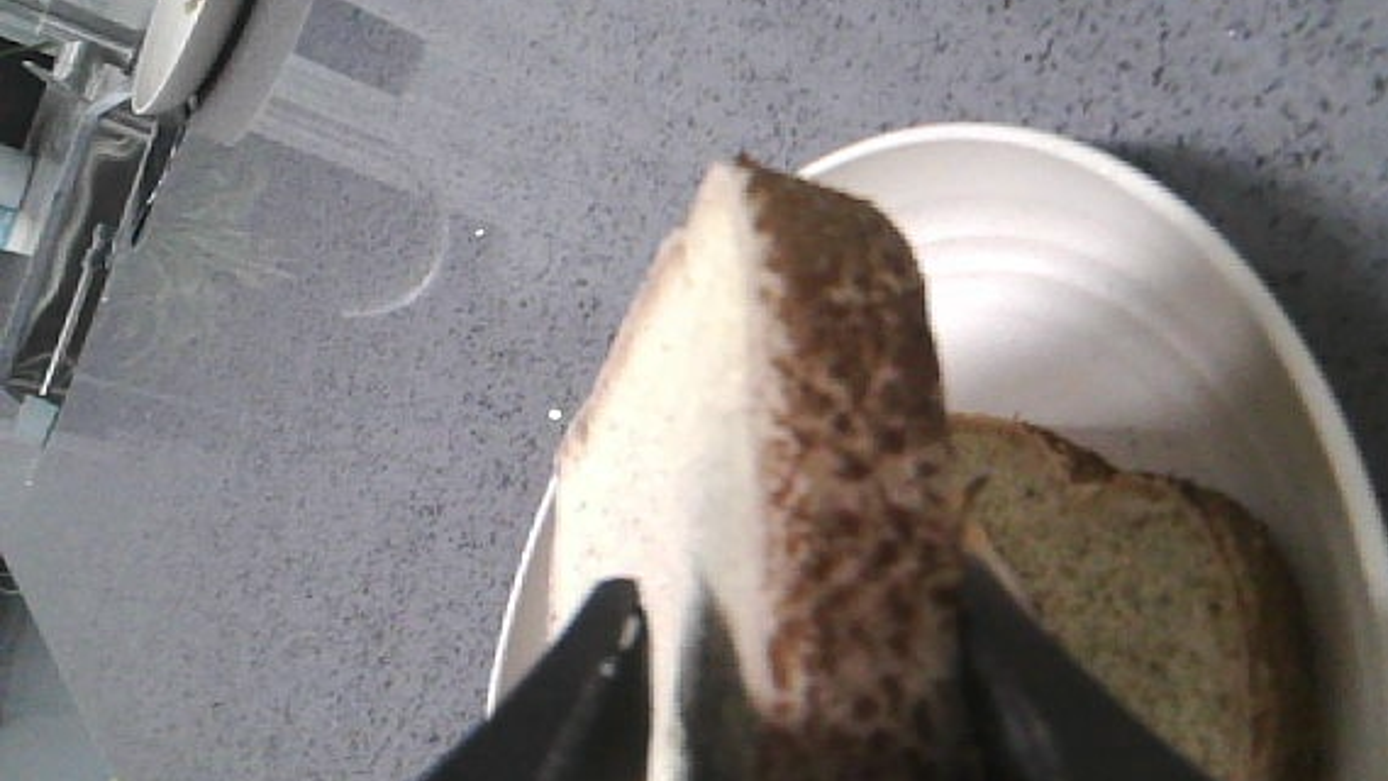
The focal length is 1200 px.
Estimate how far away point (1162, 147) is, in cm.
19.6
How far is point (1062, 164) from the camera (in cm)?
17.5
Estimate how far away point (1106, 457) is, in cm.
17.8
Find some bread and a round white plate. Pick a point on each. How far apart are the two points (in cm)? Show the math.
Bread: pixel (1157, 582), depth ≈ 14.8 cm
Round white plate: pixel (1098, 318), depth ≈ 18.3 cm
Offset in the image plane ≈ 3.3 cm
Depth offset = 18.3 - 14.8 = 3.5 cm
Distance = sqrt(offset in the image plane^2 + depth offset^2) = sqrt(3.3^2 + 3.5^2) = 4.8 cm
